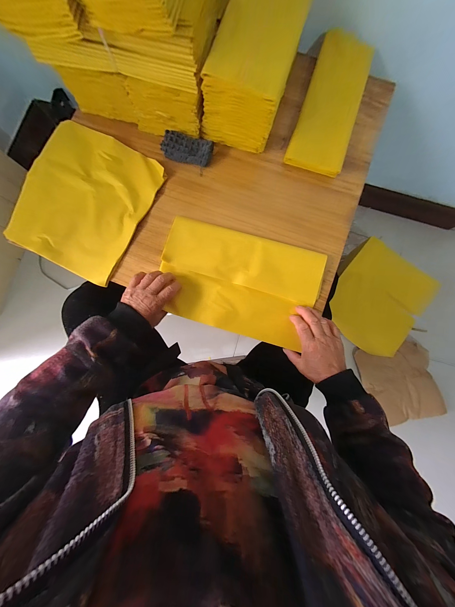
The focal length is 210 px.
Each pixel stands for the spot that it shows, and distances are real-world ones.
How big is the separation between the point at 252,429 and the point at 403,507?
0.688ft

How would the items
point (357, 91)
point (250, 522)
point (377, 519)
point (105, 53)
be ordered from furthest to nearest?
point (357, 91) → point (105, 53) → point (377, 519) → point (250, 522)

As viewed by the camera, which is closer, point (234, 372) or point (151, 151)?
point (234, 372)

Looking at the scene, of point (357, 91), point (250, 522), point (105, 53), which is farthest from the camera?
point (357, 91)

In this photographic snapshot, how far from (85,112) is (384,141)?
3.994ft

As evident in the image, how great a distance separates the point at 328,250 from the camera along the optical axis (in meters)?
0.430

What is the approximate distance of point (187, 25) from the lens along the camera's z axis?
0.299m

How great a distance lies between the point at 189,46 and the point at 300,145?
251 mm

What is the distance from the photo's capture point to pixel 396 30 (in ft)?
2.508

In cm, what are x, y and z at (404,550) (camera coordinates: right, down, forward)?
(13.2, 18.4, 15.4)

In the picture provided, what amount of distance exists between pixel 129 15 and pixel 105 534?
56.6 centimetres

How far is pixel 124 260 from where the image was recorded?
0.429 metres

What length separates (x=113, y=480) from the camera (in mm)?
157

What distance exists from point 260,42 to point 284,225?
279mm

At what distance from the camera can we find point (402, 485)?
0.263 m

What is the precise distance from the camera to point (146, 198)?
442mm

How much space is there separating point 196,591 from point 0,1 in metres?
0.693

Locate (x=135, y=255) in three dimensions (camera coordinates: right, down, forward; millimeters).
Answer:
(-193, -102, 433)

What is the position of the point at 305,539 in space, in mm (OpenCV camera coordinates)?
(52, 156, 136)

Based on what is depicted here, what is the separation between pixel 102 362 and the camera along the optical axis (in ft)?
1.024

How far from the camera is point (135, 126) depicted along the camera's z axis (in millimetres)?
470

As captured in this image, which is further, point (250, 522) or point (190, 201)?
point (190, 201)

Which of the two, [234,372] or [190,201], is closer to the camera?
[234,372]
